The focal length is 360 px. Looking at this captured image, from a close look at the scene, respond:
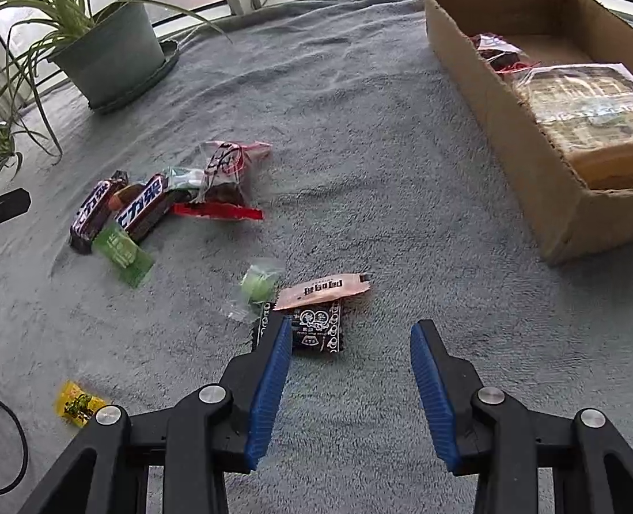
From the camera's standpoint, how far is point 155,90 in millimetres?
369

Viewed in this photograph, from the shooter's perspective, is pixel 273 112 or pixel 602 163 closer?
pixel 602 163

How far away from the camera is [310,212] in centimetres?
21.6

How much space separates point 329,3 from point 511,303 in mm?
417

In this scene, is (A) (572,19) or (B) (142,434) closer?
(B) (142,434)

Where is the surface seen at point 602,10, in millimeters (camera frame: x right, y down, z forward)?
(254, -222, 181)

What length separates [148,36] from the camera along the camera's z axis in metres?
0.351

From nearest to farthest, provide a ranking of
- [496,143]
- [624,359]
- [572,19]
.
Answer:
1. [624,359]
2. [496,143]
3. [572,19]

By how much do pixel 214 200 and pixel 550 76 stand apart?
22.9 cm

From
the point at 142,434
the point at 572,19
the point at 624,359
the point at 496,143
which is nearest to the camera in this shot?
the point at 142,434

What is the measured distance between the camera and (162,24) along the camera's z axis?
0.466 m

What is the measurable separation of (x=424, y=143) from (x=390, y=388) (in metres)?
0.158

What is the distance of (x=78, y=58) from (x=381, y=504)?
1.608ft

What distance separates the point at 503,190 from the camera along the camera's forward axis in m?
0.190

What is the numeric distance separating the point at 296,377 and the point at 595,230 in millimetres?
162

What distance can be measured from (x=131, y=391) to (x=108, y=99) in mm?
363

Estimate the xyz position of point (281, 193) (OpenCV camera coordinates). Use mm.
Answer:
(-23, -41, 229)

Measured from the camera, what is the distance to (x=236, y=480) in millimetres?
148

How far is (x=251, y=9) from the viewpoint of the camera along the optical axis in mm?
400

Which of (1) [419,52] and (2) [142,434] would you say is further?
(1) [419,52]

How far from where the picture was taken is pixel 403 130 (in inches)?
9.13

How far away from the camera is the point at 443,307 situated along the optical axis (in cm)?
16.8

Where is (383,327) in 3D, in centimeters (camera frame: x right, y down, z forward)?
(3.3, 3.5, 17.1)
